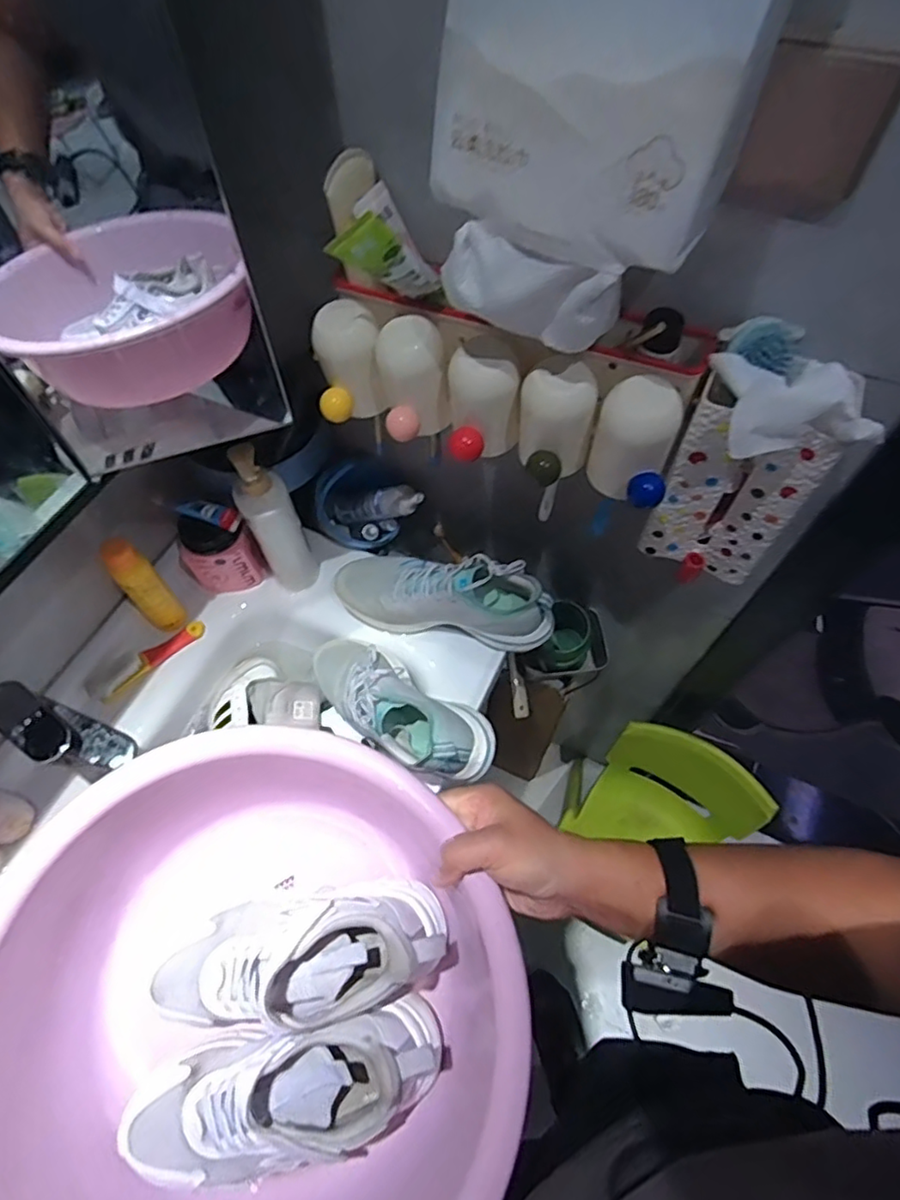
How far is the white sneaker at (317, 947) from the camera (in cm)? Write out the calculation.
Opposite edges: (153, 977), (450, 949)
Physical size parallel to the image plane ≈ 24.0 cm
Size in the image = √((450 - 153)² + (977 - 949)²) = 298 px
Focal length ≈ 600 px
Distance from the camera = focal length × physical size / size in the image = 600 × 24.0 / 298 = 48.3 cm
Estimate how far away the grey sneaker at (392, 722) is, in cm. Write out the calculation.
Opposite edges: (314, 657), (489, 769)
Physical size parallel to the image plane ≈ 25.4 cm
Size in the image = √((489 - 314)² + (769 - 657)²) = 208 px
Distance from the camera = focal length × physical size / size in the image = 600 × 25.4 / 208 = 73.3 cm
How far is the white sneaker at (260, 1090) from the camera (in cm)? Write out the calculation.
Opposite edges: (117, 1133), (442, 1065)
Physical size parallel to the image plane ≈ 24.7 cm
Size in the image = √((442 - 117)² + (1133 - 1065)²) = 332 px
Distance from the camera = focal length × physical size / size in the image = 600 × 24.7 / 332 = 44.6 cm
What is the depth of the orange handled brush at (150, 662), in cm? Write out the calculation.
Opposite edges: (92, 696), (198, 620)
Physical size parallel to the image plane ≈ 17.4 cm
Size in the image = √((198 - 92)² + (696 - 620)²) = 130 px
Distance from the camera = focal length × physical size / size in the image = 600 × 17.4 / 130 = 80.3 cm
